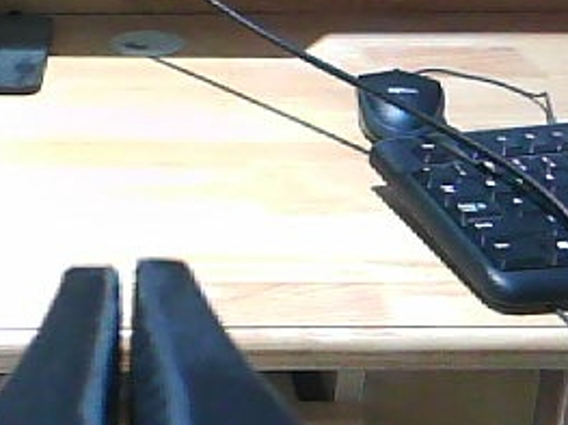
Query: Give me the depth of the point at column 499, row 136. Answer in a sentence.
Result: From where the picture was taken, the point at column 499, row 136 is about 0.702 metres away.
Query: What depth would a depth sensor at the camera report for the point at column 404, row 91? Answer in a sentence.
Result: From the lens, the point at column 404, row 91 is about 0.770 metres away.
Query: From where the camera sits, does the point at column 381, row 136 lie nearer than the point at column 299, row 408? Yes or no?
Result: No.
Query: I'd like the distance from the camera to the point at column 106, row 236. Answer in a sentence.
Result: The scene depth at the point at column 106, row 236 is 0.624 metres.
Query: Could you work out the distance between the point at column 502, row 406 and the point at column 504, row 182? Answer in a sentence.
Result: Taking depth into account, the point at column 502, row 406 and the point at column 504, row 182 are 0.125 metres apart.
